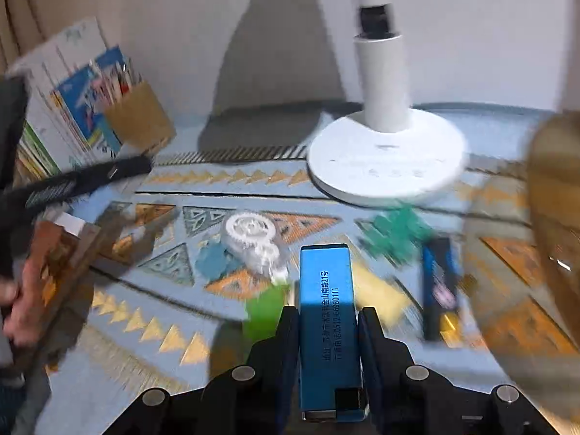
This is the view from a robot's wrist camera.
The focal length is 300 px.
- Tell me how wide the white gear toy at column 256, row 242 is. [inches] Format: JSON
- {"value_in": 1.5}
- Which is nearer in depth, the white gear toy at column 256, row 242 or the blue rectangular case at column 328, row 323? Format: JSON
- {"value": "blue rectangular case"}
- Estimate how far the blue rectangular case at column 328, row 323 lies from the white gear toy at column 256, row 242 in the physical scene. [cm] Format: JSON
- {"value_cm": 12.8}
